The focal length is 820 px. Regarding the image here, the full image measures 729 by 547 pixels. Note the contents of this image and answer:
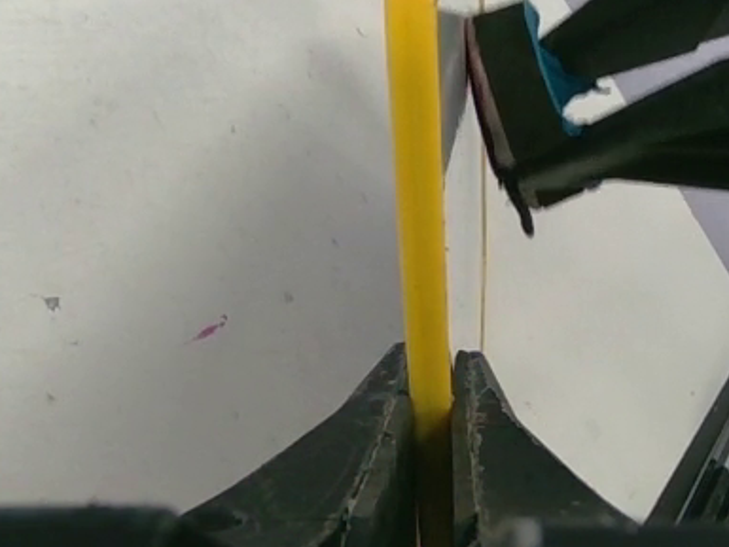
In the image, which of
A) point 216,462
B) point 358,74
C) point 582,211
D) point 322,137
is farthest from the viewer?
point 582,211

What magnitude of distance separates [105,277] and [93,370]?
0.034 meters

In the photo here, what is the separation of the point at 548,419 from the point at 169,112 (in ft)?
0.763

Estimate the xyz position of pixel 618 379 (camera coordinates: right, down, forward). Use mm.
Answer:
(153, 64, 478)

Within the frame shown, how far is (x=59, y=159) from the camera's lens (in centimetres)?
29.3

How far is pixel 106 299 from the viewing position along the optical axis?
281mm

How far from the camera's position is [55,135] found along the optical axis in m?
0.297

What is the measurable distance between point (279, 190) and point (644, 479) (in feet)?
0.867

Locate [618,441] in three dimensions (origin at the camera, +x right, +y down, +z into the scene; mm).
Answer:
(143, 95, 447)

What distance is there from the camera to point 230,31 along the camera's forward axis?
1.260 ft

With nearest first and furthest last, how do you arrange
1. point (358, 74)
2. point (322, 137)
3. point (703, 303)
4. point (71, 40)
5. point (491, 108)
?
point (491, 108), point (71, 40), point (322, 137), point (358, 74), point (703, 303)

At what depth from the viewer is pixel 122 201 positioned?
302 mm

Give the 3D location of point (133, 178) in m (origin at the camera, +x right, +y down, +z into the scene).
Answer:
(-0.083, -0.034, 0.310)

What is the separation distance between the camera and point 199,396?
28.7 cm

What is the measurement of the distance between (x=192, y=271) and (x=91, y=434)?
74mm

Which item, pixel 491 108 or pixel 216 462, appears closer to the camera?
pixel 491 108

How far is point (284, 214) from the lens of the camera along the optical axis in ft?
1.160

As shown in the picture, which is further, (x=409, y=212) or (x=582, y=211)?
(x=582, y=211)

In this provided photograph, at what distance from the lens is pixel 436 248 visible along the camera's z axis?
105 millimetres

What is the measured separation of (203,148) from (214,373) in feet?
0.320

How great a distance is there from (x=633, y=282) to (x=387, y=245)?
240 millimetres

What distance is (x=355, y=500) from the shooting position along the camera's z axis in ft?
0.267

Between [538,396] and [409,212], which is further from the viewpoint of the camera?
[538,396]
